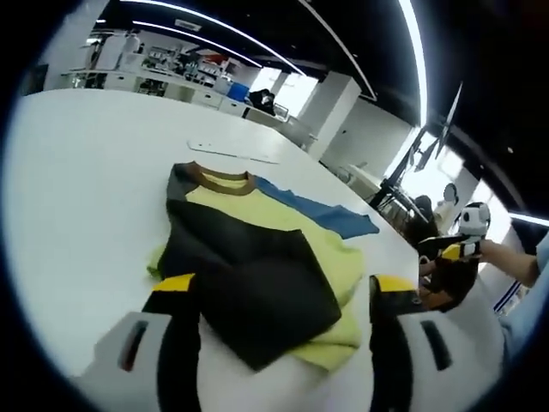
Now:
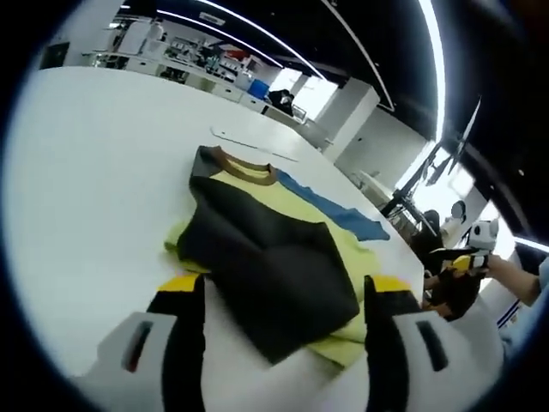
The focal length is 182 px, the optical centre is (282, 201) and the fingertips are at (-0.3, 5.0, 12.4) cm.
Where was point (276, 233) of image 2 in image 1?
[251, 247]
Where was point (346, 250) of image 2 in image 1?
[327, 253]
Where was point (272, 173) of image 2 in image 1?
[250, 181]
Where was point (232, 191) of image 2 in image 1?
[204, 212]
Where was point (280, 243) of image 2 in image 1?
[255, 257]
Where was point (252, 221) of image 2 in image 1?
[225, 239]
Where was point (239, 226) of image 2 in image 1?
[212, 246]
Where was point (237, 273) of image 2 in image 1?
[212, 292]
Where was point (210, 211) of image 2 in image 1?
[184, 234]
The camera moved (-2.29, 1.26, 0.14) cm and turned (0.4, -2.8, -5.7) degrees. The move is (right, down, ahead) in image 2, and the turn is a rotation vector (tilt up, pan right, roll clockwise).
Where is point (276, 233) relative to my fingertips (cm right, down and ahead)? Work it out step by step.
Same point in image 1: (251, 247)
Lens distortion: too large to triangulate
Depth by eye ~ 16.6 cm
Right of the camera = (x - centre x) * depth / focal length = (276 - 282) * 16.6 / 182 = -0.5 cm
Down from the camera = (y - centre y) * depth / focal length = (233 - 201) * 16.6 / 182 = 2.9 cm
From the fingertips = (right, down, depth) - fingertips = (-0.5, 2.9, 16.6) - (-0.3, 5.0, 12.4) = (-0.2, -2.1, 4.2) cm
Between the fingers? no
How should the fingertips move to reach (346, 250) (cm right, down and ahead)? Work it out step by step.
Same point in image 1: (327, 253)
Lens distortion: too large to triangulate
Depth by eye ~ 28.4 cm
Right of the camera ~ 10.6 cm
Down from the camera ~ 8.1 cm
From the fingertips = (right, down, depth) - fingertips = (10.6, 8.1, 28.4) - (-0.3, 5.0, 12.4) = (10.9, 3.1, 16.0) cm
Between the fingers? no
